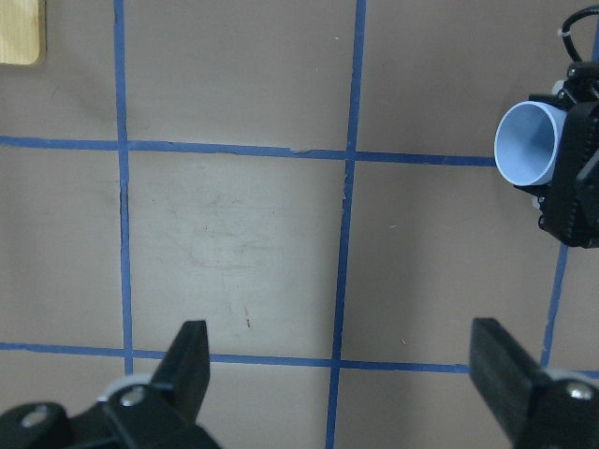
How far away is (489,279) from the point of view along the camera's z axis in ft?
1.585

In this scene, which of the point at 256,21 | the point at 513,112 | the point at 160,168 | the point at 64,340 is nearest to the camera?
the point at 513,112

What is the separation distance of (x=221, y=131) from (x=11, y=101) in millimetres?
218

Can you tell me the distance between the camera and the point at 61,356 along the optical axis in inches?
19.86

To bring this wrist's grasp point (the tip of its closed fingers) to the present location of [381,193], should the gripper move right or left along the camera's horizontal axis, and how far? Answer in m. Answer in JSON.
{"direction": "right", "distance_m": 0.067}

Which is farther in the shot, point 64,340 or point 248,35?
point 64,340

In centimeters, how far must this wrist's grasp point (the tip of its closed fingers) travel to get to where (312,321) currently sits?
34.3

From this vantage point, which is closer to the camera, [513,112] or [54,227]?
[513,112]

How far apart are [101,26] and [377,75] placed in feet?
0.918

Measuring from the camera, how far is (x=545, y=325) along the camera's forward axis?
19.45 inches

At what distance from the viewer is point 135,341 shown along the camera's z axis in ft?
1.641

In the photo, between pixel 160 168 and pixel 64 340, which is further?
pixel 64 340

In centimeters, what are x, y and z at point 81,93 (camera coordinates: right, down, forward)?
(-23.1, -13.3, 44.7)

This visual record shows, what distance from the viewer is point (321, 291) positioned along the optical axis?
487 mm

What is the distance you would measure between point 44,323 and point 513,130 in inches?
21.29

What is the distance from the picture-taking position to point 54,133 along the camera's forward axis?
0.455 meters

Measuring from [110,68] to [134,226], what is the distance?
16.4 centimetres

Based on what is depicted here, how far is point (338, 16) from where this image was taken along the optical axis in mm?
431

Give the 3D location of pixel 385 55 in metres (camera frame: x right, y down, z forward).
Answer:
(0.078, -0.168, 0.438)

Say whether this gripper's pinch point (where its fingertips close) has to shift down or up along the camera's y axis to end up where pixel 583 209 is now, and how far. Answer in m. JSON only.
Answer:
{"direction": "up", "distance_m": 0.048}

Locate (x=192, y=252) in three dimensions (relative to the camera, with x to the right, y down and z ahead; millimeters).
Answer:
(-126, 32, 479)

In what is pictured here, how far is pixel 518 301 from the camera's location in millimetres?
488

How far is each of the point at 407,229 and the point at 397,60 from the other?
6.88 inches

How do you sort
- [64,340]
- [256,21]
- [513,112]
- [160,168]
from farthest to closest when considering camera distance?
1. [64,340]
2. [160,168]
3. [256,21]
4. [513,112]

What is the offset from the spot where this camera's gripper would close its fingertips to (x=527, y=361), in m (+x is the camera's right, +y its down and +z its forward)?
(0.046, -0.003, -0.045)

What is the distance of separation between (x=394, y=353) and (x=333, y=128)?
0.262m

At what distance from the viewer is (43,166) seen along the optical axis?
46.1 centimetres
